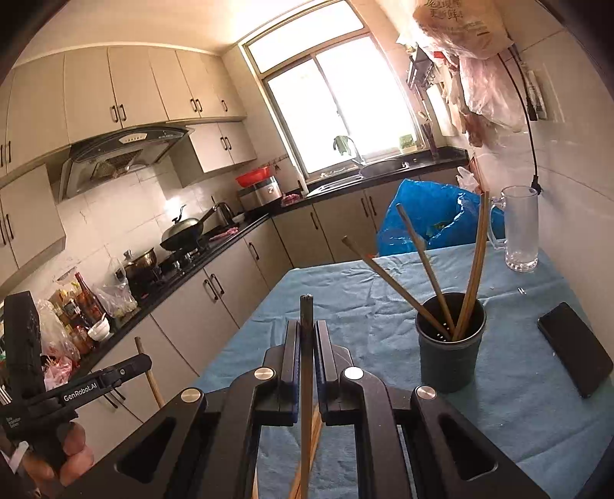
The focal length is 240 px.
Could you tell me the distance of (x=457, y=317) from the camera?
23.0 cm

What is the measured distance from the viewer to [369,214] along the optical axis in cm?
145.7

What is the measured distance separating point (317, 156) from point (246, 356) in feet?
6.632

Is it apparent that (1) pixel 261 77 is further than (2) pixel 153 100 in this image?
Yes

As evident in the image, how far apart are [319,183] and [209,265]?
4.175 feet

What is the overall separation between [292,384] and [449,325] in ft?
0.759

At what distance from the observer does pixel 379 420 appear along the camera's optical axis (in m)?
0.055

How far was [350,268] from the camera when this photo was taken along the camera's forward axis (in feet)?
1.970

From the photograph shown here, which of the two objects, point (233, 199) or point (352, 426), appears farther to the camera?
point (233, 199)

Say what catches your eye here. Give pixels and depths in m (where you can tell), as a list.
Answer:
- blue plastic bag (429,214): 0.720 m
- dark utensil cup (450,341)
- glass mug (519,228)
- black phone (573,347)

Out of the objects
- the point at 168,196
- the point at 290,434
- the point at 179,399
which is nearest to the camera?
the point at 179,399

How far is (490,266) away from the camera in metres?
0.368

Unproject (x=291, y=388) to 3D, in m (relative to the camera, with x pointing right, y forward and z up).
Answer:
(-0.004, 0.075, -0.044)

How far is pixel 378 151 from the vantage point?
5.853 ft

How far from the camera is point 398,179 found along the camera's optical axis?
127.5 centimetres

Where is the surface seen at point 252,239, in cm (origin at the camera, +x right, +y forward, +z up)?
(-33.5, 154.7, 17.3)

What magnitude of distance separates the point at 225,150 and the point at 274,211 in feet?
2.304

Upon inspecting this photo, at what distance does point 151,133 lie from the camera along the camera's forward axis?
98.3cm
